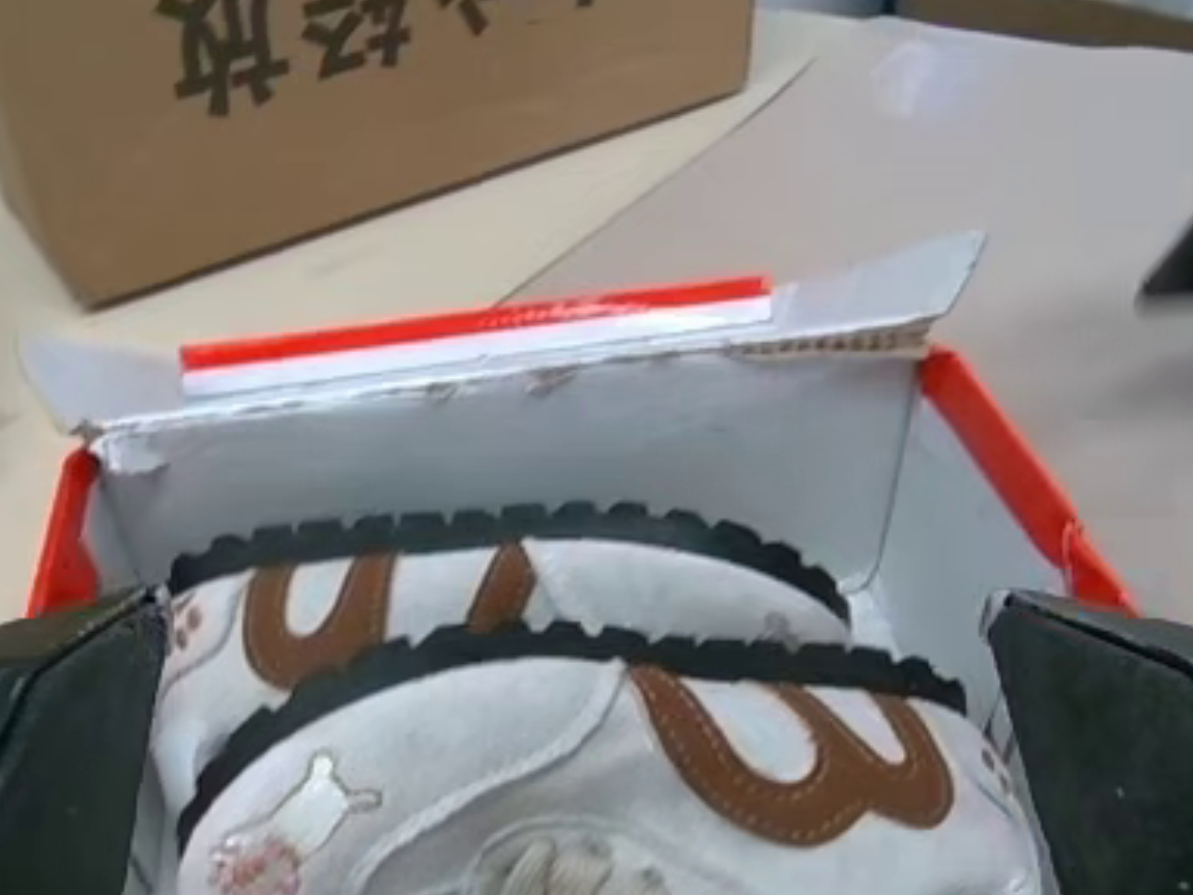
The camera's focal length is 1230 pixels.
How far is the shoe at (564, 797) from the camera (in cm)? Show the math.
True span ~ 14.0 cm
Edge pixels: (180, 848), (985, 743)
Apparent span = sqrt((985 - 180)**2 + (848 - 743)**2) = 812 px
Distance from the camera = focal length * true span / apparent span = 1230 * 14.0 / 812 = 21.2 cm
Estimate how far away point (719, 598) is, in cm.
23.9
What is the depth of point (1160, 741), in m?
0.078
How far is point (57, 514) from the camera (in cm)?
24.3
